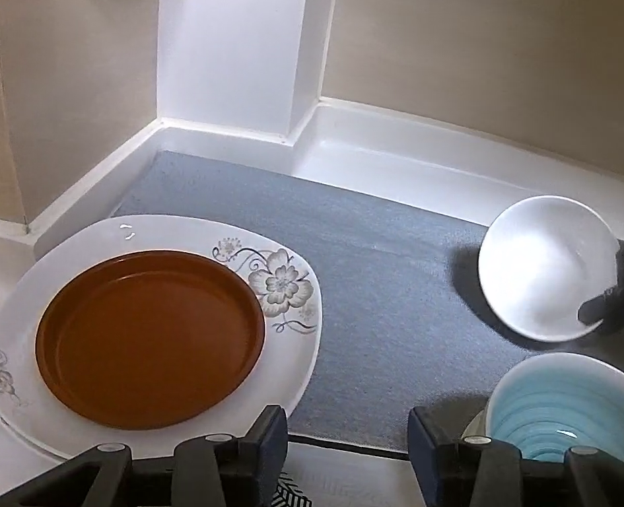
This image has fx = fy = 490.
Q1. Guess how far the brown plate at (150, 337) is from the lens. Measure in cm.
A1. 30.6 cm.

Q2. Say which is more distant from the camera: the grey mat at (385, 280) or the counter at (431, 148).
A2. The counter.

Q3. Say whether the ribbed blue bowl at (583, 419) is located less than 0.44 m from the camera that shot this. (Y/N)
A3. Y.

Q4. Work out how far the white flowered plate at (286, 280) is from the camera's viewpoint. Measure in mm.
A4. 342 mm.

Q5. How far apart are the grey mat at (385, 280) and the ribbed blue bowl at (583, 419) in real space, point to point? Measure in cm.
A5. 20.2 cm.

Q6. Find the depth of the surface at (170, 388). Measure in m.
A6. 0.275 m.

